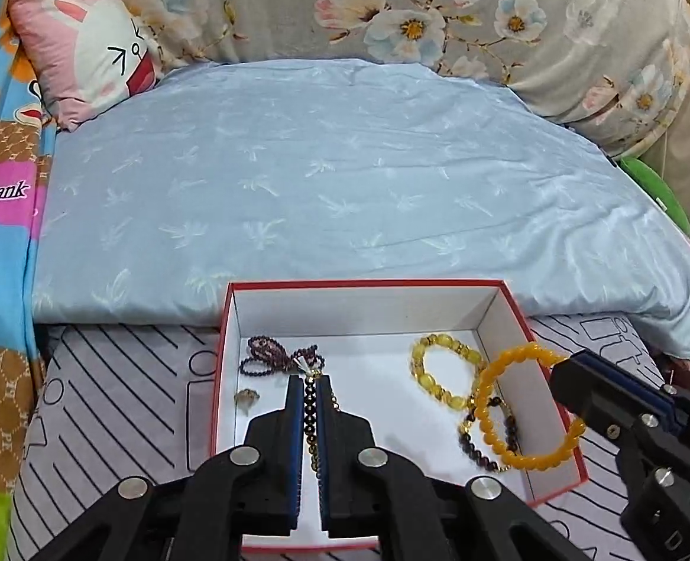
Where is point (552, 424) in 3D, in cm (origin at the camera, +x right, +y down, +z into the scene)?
(15.3, 10.1, 21.8)

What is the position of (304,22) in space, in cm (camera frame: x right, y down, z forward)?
(-8.7, -66.8, 76.3)

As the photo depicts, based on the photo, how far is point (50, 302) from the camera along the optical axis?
248 mm

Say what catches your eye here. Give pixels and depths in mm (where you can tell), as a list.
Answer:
- red box (367, 288): 281 mm
- yellow bracelet (438, 373)
- orange bead bracelet (486, 398)
- pink rabbit pillow (96, 54): 498 mm
- purple bead strand (275, 357)
- dark red bracelet (486, 451)

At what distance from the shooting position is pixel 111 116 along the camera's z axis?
0.558 meters

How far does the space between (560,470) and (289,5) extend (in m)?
1.013

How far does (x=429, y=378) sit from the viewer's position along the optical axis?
0.940 feet

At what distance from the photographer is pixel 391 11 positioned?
0.757m

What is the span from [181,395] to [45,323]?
160mm

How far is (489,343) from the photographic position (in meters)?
0.314

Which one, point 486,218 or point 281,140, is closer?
point 486,218

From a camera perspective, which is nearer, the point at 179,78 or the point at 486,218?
the point at 486,218

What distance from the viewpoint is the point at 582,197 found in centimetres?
56.0

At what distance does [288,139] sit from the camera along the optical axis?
51.3cm

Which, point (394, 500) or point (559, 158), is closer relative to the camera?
point (394, 500)

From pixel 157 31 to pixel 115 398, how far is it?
3.035ft

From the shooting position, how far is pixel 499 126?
75.8 centimetres

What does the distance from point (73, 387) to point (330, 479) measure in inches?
10.99
